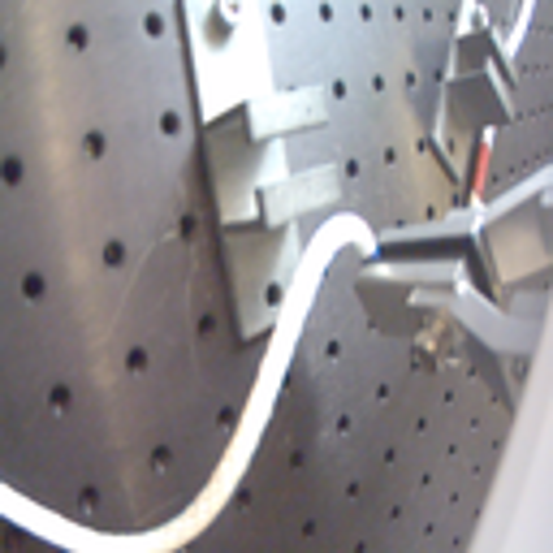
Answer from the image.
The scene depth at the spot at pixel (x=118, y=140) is 4.8 inches.
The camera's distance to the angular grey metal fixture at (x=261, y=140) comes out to 4.7 inches.
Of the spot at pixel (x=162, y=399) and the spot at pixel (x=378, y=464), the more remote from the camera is the spot at pixel (x=378, y=464).
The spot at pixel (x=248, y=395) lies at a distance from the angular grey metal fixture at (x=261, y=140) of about 2.6 inches.
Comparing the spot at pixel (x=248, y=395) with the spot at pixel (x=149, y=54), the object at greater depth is the spot at pixel (x=248, y=395).
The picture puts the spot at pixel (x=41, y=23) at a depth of 4.2 inches.
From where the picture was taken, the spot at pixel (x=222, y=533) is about 5.7 inches away.
